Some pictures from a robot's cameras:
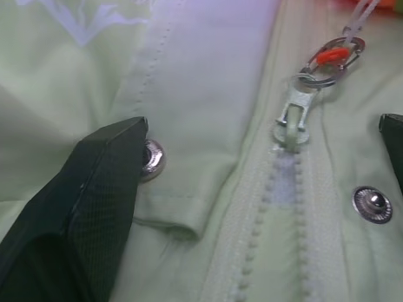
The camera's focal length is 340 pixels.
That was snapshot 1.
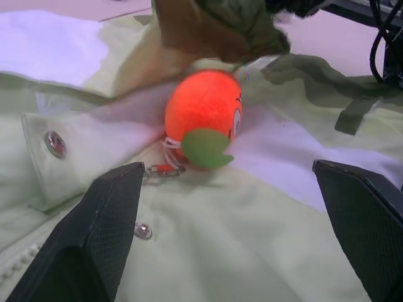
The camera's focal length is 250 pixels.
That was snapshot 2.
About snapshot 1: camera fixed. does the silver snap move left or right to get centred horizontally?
left
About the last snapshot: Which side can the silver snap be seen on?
left
